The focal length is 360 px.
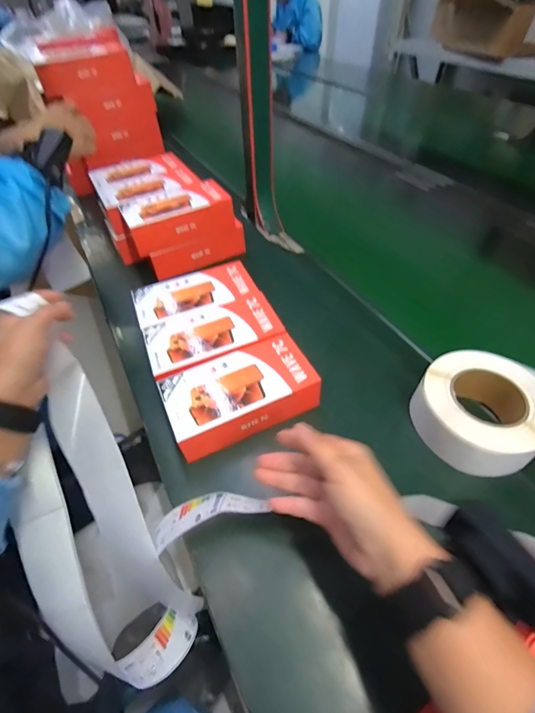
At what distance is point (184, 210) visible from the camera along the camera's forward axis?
602 mm

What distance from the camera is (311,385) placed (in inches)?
16.75

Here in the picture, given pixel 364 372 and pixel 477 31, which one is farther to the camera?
pixel 477 31

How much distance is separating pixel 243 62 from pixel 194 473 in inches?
24.87

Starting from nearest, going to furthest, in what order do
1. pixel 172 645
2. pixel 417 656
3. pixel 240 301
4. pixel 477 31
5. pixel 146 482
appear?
pixel 417 656, pixel 172 645, pixel 240 301, pixel 146 482, pixel 477 31

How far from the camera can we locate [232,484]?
42.1 cm

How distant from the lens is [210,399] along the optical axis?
41.6cm

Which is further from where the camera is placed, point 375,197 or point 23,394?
point 375,197

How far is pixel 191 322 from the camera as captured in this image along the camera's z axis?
50.1 centimetres

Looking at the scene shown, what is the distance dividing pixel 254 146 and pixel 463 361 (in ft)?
1.741

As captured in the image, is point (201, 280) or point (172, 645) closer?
point (172, 645)

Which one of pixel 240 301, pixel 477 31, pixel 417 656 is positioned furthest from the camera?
pixel 477 31

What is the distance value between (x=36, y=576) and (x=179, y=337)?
0.302m

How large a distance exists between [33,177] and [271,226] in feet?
1.436

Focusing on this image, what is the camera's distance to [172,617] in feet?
1.355

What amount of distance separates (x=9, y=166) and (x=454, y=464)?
2.014ft

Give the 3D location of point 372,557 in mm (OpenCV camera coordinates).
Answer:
(65, 124, 216)

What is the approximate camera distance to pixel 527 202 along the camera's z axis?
184.1 cm

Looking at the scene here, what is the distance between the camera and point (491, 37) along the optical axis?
6.072 feet

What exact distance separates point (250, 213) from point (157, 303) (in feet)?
1.144

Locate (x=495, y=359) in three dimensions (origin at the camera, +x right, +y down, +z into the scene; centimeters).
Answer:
(27.3, 0.5, 42.7)

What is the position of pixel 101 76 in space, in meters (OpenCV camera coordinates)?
(-0.334, -0.563, 0.725)

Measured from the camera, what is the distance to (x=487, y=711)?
0.162m
